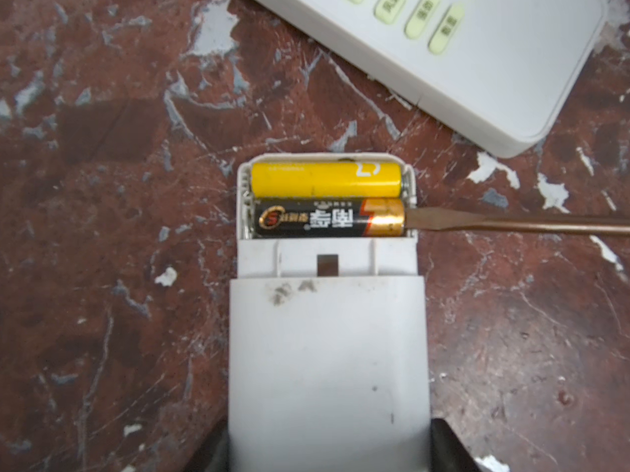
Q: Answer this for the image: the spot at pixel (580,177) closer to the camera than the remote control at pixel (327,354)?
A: no
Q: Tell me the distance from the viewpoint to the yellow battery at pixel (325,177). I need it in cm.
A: Estimated at 9.7cm.
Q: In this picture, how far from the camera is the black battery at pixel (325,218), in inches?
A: Approximately 3.8in.
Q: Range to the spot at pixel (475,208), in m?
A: Close to 0.107m.
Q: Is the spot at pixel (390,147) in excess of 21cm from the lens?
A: no
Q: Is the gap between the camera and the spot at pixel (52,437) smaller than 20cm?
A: yes
